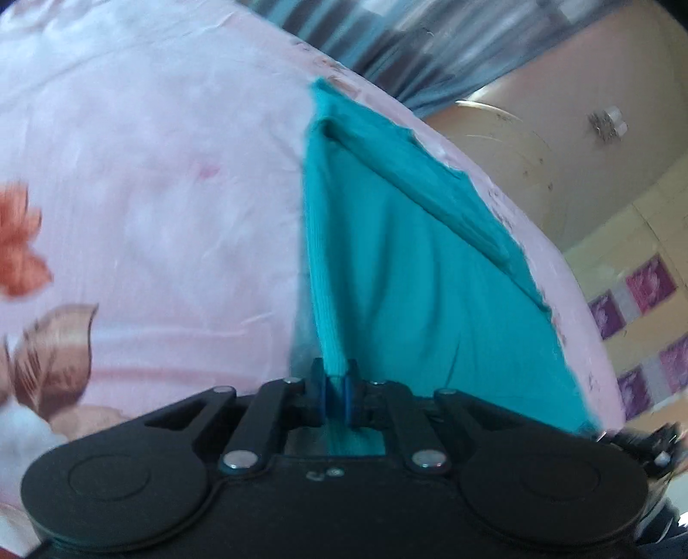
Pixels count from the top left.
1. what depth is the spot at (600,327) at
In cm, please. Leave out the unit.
202.8
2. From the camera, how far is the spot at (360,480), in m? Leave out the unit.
0.055
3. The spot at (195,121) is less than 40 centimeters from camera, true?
yes
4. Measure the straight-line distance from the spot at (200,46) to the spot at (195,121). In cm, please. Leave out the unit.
18.4
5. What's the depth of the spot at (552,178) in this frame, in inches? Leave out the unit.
75.3
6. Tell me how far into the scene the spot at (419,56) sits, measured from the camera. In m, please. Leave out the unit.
1.350
